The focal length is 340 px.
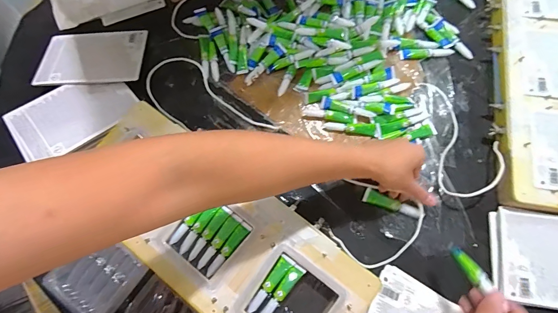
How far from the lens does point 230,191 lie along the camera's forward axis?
0.304 metres

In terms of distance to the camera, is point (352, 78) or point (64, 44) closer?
point (352, 78)

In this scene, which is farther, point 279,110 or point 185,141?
point 279,110

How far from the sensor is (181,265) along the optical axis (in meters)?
0.439

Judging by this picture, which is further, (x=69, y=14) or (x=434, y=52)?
(x=434, y=52)

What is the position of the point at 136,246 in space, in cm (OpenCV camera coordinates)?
(-18.8, 11.8, 44.2)

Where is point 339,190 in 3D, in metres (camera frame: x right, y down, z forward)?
(0.087, 0.050, 0.489)

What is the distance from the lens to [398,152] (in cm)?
40.0

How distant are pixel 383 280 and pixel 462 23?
1.428 feet

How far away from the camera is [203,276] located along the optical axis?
17.03 inches

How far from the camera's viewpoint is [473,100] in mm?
520

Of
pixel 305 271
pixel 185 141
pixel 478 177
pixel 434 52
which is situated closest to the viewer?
pixel 185 141

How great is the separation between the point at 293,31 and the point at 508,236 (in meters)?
0.427

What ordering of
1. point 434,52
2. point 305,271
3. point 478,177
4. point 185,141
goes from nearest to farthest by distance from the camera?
point 185,141
point 305,271
point 478,177
point 434,52

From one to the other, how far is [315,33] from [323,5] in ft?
0.225

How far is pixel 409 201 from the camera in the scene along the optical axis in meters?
0.472

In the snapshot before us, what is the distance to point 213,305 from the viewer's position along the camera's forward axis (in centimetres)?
42.0

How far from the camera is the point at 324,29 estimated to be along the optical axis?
52.5cm

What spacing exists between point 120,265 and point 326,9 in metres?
0.503

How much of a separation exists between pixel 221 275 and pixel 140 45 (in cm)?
40.4

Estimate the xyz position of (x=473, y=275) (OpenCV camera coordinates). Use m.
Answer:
(0.208, 0.127, 0.363)

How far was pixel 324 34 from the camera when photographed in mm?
523

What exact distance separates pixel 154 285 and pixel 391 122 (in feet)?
1.334
